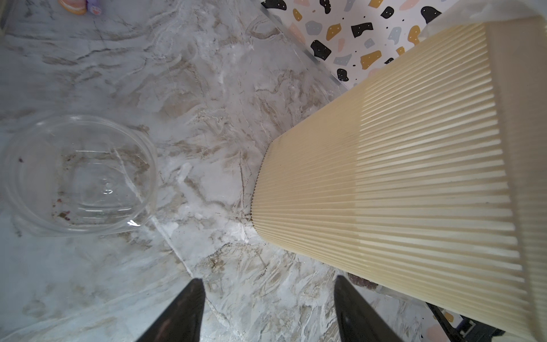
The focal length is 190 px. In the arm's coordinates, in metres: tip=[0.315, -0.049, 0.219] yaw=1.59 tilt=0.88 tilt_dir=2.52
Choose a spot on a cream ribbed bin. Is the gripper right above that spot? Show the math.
Cream ribbed bin: pixel (401, 188)
Spot straight below the gripper: (181, 244)
Gap right in the picture: about 0.092 m
Gap up in the picture: about 0.050 m
Picture right, in the arm's axes = (cos(yaw), sin(yaw)) = (cos(1.59), sin(1.59)) = (-0.019, 1.000)
Picture up, in the arm's axes = (-sin(yaw), cos(yaw)) = (-1.000, -0.019)
Move = gap right * picture right + gap up * picture up = 0.092 * (-0.019, 1.000) + 0.050 * (-1.000, -0.019) = (-0.052, 0.091) m
Goal = tip + move = (0.315, -0.049) + (-0.052, 0.091) = (0.263, 0.042) m
Distance to move = sqrt((-0.052)^2 + 0.091^2) = 0.105 m
Lined up (within 0.02 m)? 0.105 >= 0.02, so no
